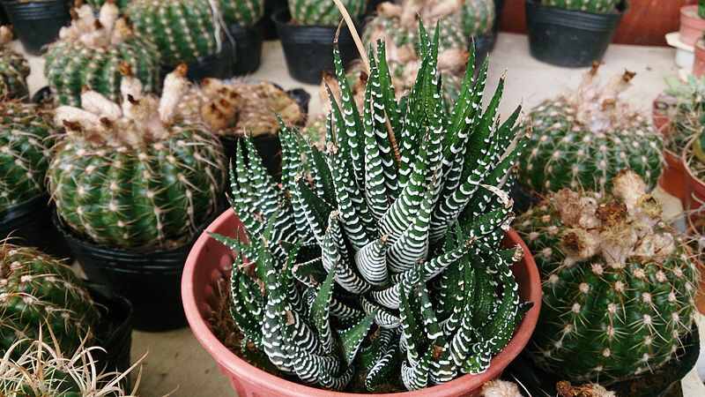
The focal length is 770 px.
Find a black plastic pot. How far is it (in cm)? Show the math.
Pixel: (137, 278)
Endpoints: (52, 218), (184, 315)
Size in pixels = sqrt((184 - 52)^2 + (315 - 218)^2) = 164 px
True size: about 8.8 cm
Depth = focal length * true size / size in pixels = 770 * 8.8 / 164 = 41.3 cm
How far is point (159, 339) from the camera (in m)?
0.438
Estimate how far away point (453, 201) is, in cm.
28.4
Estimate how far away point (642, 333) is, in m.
0.330
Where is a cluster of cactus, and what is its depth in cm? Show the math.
Pixel: (608, 282)
Endpoints: (597, 192), (619, 379)
Size in pixels = sqrt((619 - 597)^2 + (379 - 192)^2) = 188 px
True size: about 8.1 cm
Depth = focal length * true size / size in pixels = 770 * 8.1 / 188 = 33.2 cm
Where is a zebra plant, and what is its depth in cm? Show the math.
Pixel: (380, 237)
Endpoints: (306, 383), (472, 60)
Size in pixels = sqrt((472 - 306)^2 + (383 - 60)^2) = 363 px
True size: about 13.5 cm
Depth = focal length * true size / size in pixels = 770 * 13.5 / 363 = 28.6 cm
